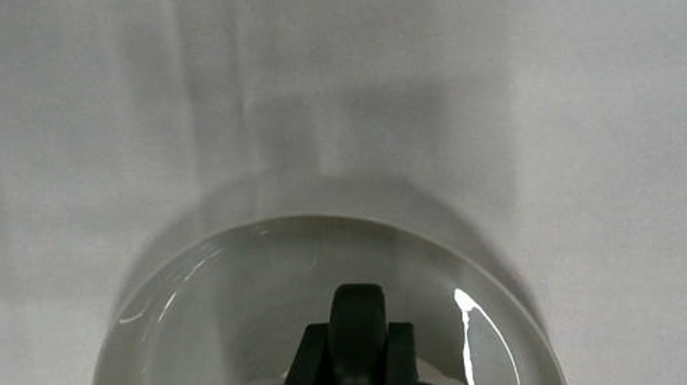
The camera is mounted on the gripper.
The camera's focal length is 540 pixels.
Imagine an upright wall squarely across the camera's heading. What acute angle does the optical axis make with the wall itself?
17°
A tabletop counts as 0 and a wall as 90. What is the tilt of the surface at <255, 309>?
0°
